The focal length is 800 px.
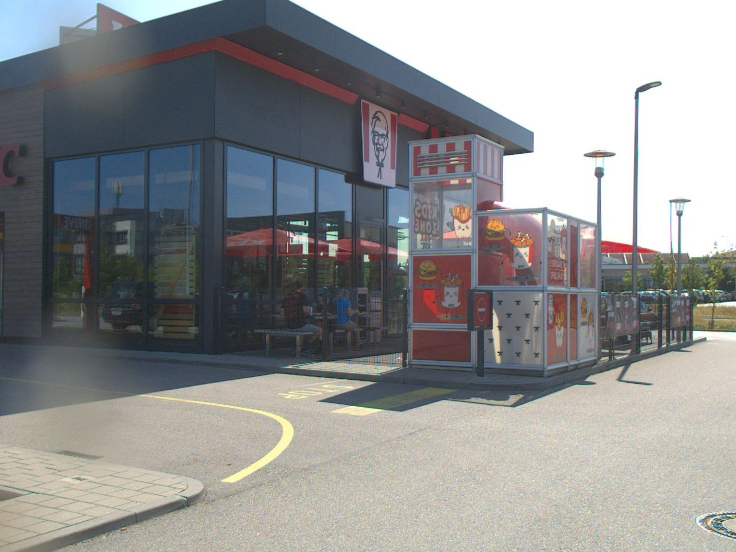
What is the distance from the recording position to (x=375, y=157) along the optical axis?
2101 centimetres

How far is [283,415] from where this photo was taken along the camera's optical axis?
30.2 ft

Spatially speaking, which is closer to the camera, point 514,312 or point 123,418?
point 123,418

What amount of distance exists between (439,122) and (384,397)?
14317 mm

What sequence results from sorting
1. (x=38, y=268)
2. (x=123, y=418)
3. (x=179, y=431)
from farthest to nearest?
(x=38, y=268), (x=123, y=418), (x=179, y=431)

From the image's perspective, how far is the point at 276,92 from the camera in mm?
17463

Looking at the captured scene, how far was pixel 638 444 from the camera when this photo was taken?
781 cm

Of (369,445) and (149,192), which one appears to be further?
(149,192)

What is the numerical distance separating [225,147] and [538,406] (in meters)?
8.87

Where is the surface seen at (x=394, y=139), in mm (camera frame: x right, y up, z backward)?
(724, 3516, -21770)

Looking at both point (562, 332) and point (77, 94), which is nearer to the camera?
point (562, 332)

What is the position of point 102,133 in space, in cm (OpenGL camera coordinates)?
(-580, 296, -1754)

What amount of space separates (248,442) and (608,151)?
438 inches

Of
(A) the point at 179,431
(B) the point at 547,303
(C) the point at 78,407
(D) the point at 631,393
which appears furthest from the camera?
(B) the point at 547,303

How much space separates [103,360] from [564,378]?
862 centimetres

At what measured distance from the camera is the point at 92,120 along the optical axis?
17625mm

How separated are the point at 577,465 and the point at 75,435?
4.83 meters

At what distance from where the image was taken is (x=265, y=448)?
7499 mm

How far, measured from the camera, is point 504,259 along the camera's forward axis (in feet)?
46.7

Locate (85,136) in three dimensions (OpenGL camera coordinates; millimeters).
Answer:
(-6213, 2932, -17720)

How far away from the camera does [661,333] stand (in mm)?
20146

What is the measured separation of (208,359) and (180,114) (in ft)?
16.2

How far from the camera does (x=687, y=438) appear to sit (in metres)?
8.25
